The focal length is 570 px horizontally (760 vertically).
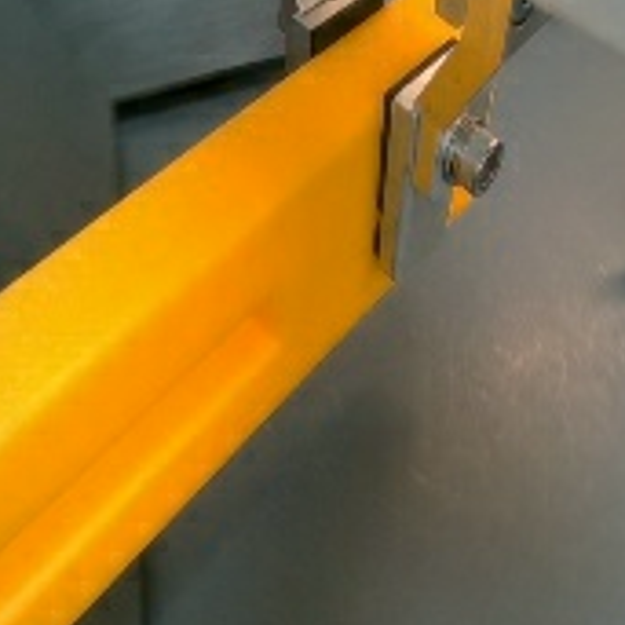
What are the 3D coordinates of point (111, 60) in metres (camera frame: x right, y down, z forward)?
(-0.093, -0.088, 0.270)

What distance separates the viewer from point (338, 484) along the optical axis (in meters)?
0.18

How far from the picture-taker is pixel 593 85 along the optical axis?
0.899 feet

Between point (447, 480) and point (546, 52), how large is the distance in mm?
192

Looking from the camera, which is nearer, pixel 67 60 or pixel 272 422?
pixel 272 422

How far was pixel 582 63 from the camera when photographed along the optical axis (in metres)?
0.28

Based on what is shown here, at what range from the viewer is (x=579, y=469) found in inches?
7.13

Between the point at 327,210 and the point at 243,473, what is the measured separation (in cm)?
10.0

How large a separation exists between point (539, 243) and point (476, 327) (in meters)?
0.04

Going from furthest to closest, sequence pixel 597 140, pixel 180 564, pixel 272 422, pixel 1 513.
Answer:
1. pixel 597 140
2. pixel 272 422
3. pixel 180 564
4. pixel 1 513

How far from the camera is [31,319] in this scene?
0.278 feet

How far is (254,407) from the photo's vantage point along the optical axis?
0.397ft

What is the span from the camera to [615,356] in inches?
7.88

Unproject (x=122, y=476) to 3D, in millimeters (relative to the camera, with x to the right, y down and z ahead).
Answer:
(-34, 22, 105)

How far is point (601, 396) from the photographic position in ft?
0.63

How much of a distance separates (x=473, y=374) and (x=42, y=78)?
0.19m

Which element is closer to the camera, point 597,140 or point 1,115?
point 1,115

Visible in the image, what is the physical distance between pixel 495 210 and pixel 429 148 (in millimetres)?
143

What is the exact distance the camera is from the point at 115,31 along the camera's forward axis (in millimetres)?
269

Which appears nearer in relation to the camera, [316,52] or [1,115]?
[316,52]

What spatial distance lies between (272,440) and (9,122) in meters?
0.13

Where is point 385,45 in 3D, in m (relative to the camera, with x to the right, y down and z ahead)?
(0.014, -0.039, 0.113)

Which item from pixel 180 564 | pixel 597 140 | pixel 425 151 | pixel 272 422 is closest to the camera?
pixel 425 151
